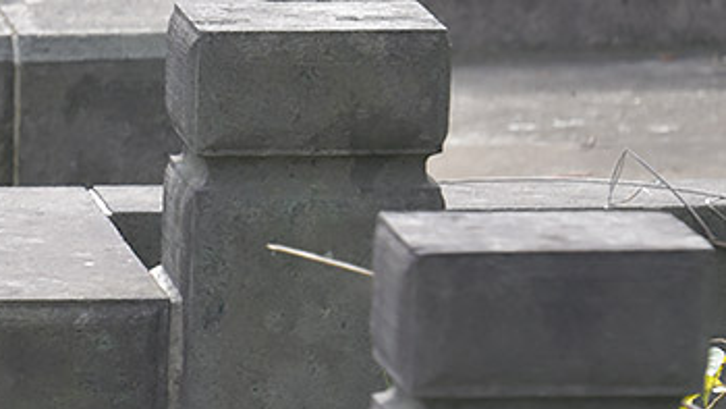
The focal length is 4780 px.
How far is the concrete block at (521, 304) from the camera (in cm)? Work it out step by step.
Edges: (370, 300), (713, 300)
Physical size ≈ 32.8 cm
Apparent size = 713 − 370 = 343 px
Distance = focal length × physical size ÷ apparent size = 4780 × 32.8 ÷ 343 = 457.1 cm
